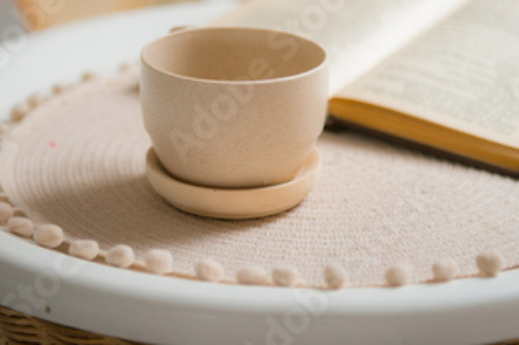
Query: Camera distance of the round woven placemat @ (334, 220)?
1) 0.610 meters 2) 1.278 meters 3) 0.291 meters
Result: 1
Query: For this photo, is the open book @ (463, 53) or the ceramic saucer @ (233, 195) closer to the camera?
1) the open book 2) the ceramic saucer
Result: 2
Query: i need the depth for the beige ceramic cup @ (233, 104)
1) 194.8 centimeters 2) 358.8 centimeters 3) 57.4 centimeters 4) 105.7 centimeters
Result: 3
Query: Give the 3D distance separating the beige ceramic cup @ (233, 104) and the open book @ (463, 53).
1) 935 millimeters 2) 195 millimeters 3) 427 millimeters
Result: 2
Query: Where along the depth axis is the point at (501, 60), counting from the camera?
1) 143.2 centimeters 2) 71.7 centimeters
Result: 2
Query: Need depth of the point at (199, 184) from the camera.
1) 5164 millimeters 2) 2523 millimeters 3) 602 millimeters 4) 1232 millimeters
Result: 3
